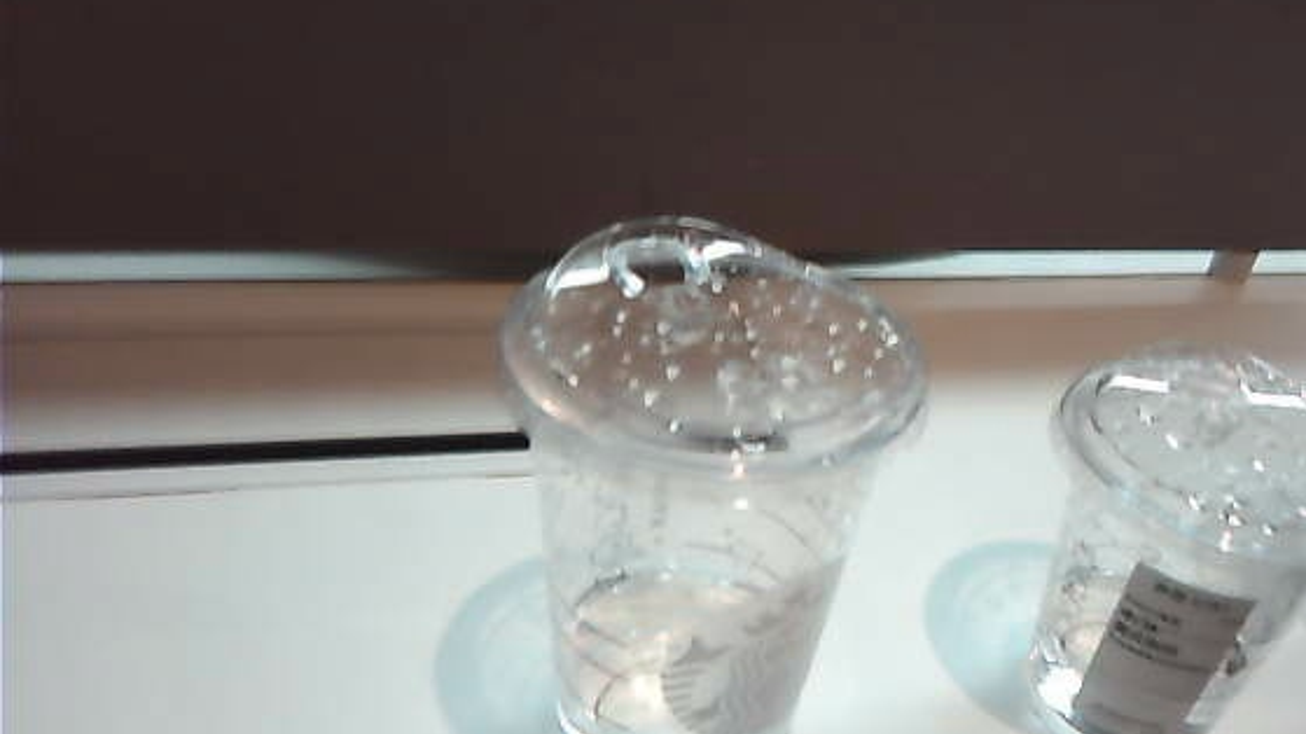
Sweeping a sheet leftward across the whole view, which ends up covered last: the lid or the labelled neighbour?
the lid

With zero at the image's left edge, would a horizontal ruler reading at the labelled neighbour exceed one at the coffee cup?
yes

Starting a slow upward pan at the bottom of the picture, which would a viewer see before the other: the lid or the labelled neighbour?
the labelled neighbour

